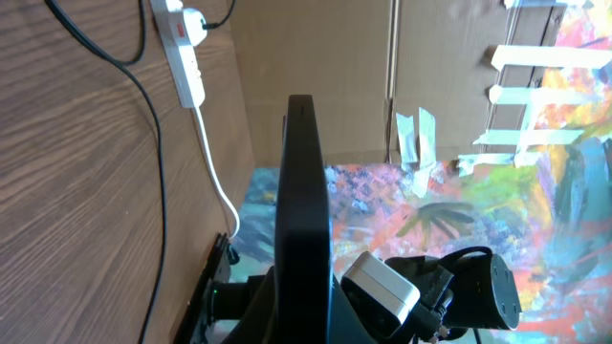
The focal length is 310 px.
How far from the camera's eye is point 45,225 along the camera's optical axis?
269 mm

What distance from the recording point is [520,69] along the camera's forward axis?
89.4 centimetres

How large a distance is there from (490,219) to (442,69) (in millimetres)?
645

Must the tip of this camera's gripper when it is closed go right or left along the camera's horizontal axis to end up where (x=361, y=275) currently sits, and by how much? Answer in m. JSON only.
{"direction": "right", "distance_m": 0.035}

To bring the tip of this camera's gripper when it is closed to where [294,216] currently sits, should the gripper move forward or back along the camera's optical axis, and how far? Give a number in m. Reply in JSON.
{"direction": "back", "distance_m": 0.035}

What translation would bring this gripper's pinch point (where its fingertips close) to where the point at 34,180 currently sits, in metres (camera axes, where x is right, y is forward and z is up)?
(-0.231, 0.166, 0.027)

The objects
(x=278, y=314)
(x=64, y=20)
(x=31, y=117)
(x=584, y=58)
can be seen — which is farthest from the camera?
(x=584, y=58)

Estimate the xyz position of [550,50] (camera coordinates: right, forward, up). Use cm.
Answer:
(68.6, 86.5, 34.6)

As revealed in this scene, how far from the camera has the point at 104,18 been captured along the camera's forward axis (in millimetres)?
354

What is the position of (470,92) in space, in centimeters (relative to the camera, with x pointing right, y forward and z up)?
(49.6, 93.2, 24.4)

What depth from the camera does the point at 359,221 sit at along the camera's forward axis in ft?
3.941

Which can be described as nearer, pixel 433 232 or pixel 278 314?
pixel 278 314

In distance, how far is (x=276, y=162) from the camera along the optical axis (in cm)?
106.6

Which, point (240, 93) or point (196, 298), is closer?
point (196, 298)

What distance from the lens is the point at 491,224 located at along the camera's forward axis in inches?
47.34

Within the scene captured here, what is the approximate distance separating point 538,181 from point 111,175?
1288 mm

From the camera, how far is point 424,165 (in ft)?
3.517

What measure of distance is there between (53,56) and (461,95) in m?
0.969

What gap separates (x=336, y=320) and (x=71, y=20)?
0.390 metres

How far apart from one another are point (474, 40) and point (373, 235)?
0.756m

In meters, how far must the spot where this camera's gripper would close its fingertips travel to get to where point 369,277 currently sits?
0.107

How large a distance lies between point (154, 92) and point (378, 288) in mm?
421

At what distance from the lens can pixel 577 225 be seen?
1.192 meters

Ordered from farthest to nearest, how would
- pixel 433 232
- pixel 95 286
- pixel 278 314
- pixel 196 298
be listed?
pixel 433 232 > pixel 196 298 > pixel 95 286 > pixel 278 314

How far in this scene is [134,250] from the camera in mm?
391

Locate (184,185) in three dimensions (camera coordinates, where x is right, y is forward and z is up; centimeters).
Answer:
(-21.2, 53.6, -2.3)

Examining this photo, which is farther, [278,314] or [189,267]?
[189,267]
